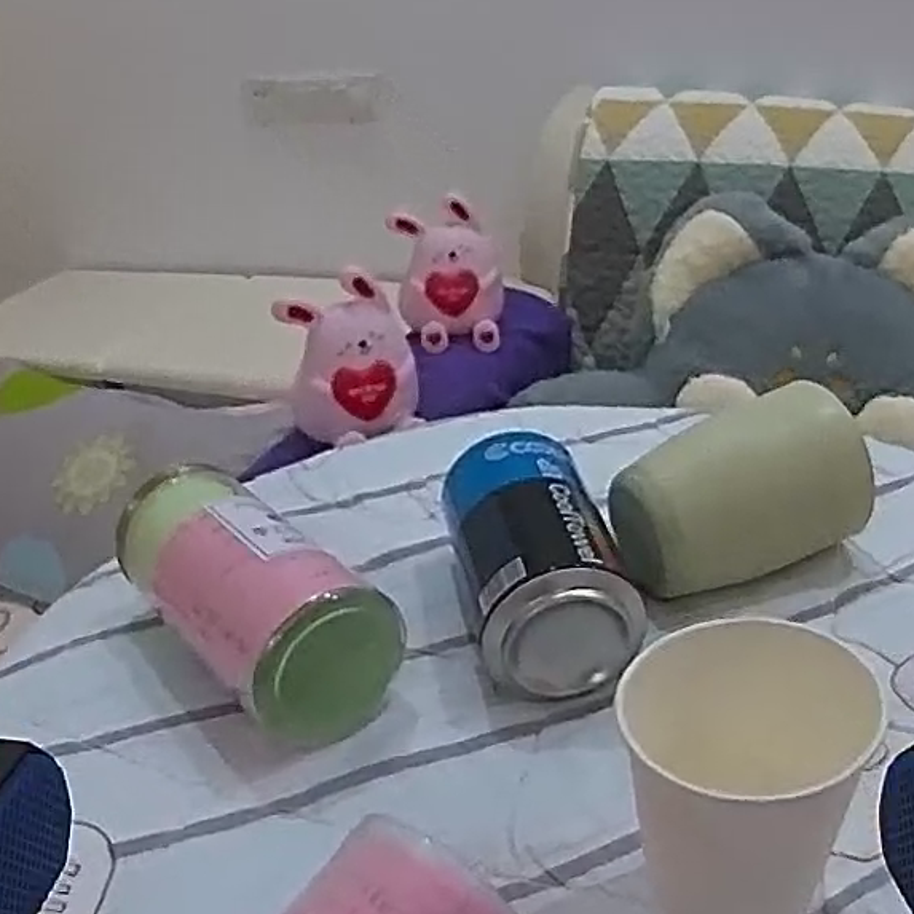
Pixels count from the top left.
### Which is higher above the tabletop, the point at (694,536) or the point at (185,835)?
The point at (694,536)

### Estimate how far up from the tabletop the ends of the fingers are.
169 mm

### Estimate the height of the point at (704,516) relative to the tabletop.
42 mm

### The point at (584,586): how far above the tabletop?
49 mm

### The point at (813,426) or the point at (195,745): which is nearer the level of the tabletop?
The point at (195,745)

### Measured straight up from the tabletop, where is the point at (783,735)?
53 mm

